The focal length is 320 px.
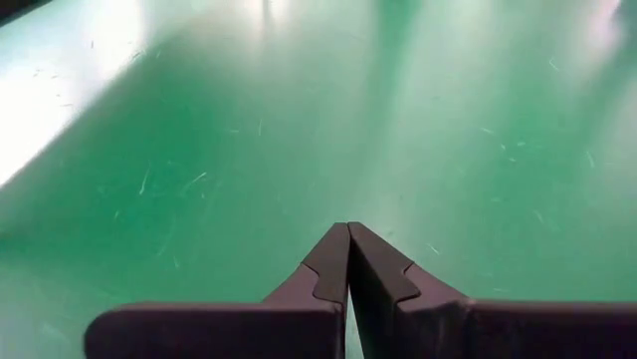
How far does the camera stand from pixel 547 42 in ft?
0.93

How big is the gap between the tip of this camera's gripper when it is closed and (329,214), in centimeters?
5.7

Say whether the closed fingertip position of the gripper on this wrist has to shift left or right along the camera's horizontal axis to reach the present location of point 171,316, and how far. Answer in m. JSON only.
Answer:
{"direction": "left", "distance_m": 0.026}

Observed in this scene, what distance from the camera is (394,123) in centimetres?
21.2

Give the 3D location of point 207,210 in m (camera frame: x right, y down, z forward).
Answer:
(-0.059, 0.015, 0.167)

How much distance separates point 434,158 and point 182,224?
14.5cm

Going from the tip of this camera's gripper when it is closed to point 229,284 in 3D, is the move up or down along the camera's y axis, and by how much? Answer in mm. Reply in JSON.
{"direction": "down", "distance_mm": 26}

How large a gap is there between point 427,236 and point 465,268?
2.2 cm

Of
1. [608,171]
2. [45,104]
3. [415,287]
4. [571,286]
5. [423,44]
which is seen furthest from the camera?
[423,44]

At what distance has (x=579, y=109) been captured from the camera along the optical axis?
0.22 metres

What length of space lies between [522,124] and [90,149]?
27.7cm

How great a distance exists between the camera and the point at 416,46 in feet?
0.91

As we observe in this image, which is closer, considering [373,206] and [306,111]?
[373,206]

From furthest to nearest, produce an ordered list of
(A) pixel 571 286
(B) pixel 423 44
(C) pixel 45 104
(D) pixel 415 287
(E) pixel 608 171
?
(B) pixel 423 44, (C) pixel 45 104, (E) pixel 608 171, (A) pixel 571 286, (D) pixel 415 287

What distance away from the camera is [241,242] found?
0.16 m

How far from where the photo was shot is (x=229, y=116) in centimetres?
21.7

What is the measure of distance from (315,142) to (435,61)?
136mm

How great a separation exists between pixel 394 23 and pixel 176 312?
32.9cm

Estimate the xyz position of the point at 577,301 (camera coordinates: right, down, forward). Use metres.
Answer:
(0.111, 0.051, 0.138)

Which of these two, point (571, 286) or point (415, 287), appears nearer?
point (415, 287)

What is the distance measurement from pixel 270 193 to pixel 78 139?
0.14 meters

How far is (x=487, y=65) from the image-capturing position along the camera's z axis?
25.8 centimetres

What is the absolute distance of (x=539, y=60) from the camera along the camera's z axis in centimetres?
26.3

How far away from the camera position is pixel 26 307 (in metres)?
0.14

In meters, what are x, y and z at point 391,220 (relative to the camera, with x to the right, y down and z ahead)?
(0.036, 0.019, 0.164)

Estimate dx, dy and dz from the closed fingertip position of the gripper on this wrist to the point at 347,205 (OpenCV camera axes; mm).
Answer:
(4, -7, 61)

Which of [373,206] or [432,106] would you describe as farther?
[432,106]
